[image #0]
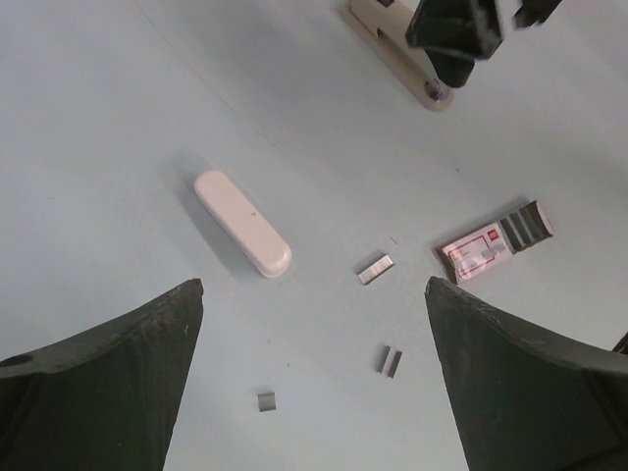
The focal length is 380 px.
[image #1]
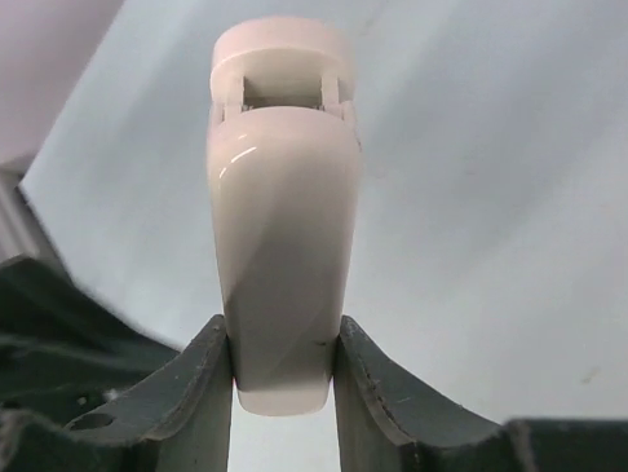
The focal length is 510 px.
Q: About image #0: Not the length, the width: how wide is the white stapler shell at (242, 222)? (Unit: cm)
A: 2.9 cm
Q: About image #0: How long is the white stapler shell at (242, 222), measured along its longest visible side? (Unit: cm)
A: 10.5 cm
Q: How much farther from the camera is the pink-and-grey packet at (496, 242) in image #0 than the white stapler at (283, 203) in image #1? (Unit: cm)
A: 28.6 cm
